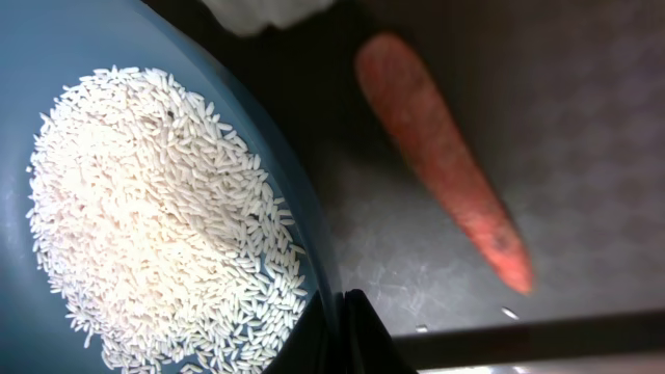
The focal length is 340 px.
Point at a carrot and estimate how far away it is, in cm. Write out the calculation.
Location: (402, 95)
Edges: (370, 40), (521, 292)
Apparent span = √((521 - 370)² + (292 - 40)²) = 294 px
Real span ≈ 13.2 cm
Distance = focal length × real span / apparent span = 340 × 13.2 / 294 = 15.3 cm
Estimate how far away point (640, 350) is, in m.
0.153
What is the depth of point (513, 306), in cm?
16.4
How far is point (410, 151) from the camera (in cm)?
14.9
